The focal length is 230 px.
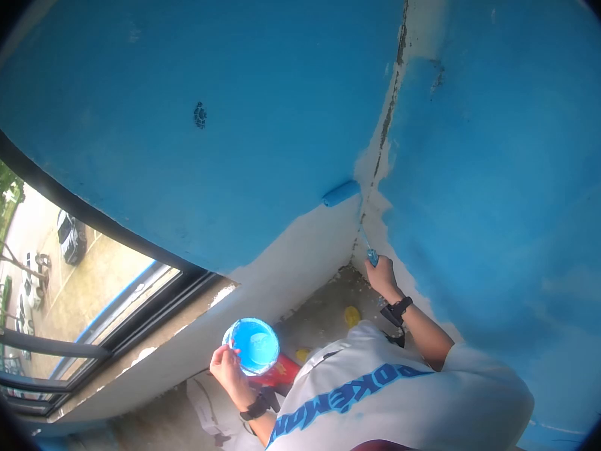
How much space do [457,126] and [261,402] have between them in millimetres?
681

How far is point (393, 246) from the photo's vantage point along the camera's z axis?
2.815ft

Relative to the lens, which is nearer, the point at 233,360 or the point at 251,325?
the point at 233,360

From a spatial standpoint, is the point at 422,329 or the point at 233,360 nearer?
the point at 422,329

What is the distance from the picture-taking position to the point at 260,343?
733mm

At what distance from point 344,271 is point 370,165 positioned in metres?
1.350

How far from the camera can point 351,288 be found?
5.665 feet

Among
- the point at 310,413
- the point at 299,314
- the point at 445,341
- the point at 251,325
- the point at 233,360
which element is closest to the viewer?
the point at 310,413

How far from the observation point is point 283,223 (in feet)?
1.657

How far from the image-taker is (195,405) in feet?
4.466

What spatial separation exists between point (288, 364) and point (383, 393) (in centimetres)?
158.7

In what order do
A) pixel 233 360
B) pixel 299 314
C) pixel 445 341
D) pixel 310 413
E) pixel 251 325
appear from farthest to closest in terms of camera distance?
pixel 299 314 → pixel 251 325 → pixel 233 360 → pixel 445 341 → pixel 310 413

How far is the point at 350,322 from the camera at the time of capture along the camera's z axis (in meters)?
1.558

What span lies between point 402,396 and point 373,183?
594 mm

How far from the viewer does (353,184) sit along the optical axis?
556 mm

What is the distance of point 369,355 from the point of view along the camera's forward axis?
0.380 meters

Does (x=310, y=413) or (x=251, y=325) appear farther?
(x=251, y=325)

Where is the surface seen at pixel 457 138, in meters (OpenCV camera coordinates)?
(0.266, -0.147, 0.304)

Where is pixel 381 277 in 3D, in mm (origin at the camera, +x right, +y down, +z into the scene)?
(214, 140, 576)

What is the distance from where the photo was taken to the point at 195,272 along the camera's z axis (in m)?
0.604

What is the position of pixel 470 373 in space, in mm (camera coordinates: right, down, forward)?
(231, 208, 202)

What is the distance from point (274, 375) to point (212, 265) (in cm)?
142.6

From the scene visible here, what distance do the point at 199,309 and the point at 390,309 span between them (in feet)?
1.776
